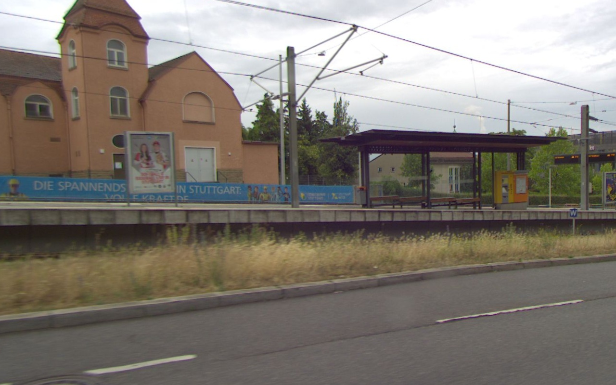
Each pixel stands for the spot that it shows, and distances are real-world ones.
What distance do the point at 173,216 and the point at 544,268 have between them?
379 inches

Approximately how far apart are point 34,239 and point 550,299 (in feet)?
39.6

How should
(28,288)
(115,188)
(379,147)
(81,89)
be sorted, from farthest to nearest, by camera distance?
(81,89)
(115,188)
(379,147)
(28,288)

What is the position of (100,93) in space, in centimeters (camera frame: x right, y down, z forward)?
(-1589, -737, 3903)

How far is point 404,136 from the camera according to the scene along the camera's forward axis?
1853cm

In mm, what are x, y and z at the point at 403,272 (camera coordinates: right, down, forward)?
(1830, 1463, 8889)

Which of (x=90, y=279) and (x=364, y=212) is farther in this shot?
(x=364, y=212)

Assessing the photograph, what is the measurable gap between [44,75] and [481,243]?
40689 millimetres

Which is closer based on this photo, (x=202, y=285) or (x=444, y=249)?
(x=202, y=285)

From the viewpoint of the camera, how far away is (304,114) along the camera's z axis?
237ft

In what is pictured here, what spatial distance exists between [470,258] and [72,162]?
124 ft

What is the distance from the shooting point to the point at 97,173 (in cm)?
3890

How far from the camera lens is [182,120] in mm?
42874

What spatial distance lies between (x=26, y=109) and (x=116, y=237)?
1254 inches

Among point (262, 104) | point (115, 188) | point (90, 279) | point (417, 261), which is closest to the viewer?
point (90, 279)

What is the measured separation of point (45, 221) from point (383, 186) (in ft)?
121

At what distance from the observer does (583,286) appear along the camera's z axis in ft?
25.6

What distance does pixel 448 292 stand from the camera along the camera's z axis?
299 inches

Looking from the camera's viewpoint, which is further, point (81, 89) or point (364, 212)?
point (81, 89)

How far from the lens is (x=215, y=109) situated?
4513 centimetres

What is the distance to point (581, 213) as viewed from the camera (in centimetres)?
2268

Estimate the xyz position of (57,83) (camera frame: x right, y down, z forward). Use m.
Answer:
(-20.31, -8.60, 41.74)

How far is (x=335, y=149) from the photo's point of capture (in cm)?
5342
